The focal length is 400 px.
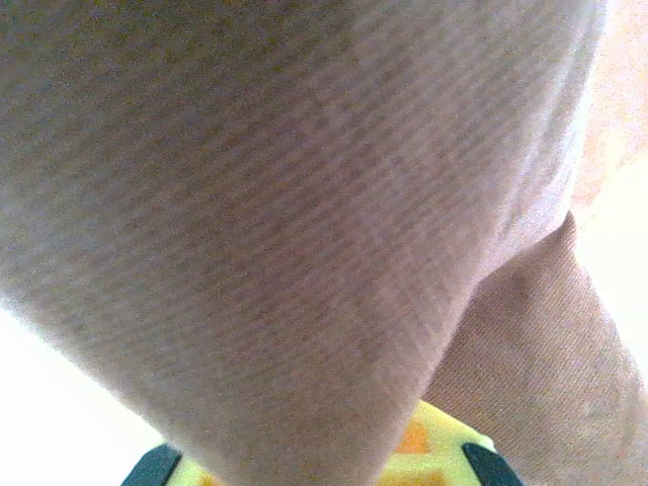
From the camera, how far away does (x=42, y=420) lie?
0.132 metres

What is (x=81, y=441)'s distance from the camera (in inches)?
5.47

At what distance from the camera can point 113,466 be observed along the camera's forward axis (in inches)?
5.66

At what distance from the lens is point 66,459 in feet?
0.450

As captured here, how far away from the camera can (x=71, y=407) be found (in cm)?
13.6

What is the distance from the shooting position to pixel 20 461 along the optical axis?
0.130 m

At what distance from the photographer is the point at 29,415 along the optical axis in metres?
0.131

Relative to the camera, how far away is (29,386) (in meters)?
0.130
